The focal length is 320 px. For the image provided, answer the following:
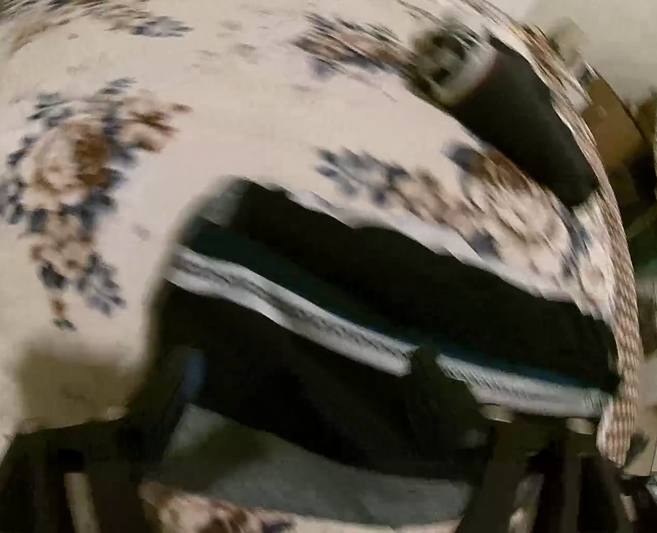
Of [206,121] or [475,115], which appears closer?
[206,121]

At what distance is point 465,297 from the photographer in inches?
9.38

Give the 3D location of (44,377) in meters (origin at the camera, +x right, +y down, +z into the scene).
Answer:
(-0.208, 0.085, 0.155)

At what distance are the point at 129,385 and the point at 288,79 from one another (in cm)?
34.2

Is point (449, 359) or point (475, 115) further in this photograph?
point (475, 115)

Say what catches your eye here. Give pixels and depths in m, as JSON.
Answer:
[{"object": "floral bedspread", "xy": [91, 169], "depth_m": 0.208}, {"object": "sock", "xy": [351, 324], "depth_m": 0.213}]

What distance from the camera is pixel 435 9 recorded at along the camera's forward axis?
63.1 centimetres

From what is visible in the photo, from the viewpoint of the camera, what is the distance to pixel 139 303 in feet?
0.65

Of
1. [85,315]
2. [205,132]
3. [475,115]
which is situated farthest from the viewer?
[475,115]

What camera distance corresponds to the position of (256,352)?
0.19m

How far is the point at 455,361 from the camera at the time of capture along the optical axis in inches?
9.05

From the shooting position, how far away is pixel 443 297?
9.18 inches

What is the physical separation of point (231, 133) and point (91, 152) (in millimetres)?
134

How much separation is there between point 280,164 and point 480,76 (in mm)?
306

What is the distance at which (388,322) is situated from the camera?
0.731 feet

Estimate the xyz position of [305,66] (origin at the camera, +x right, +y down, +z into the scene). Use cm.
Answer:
(-2.4, -24.6, 33.4)

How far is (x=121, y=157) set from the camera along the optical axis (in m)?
0.22

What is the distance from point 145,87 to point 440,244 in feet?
1.13
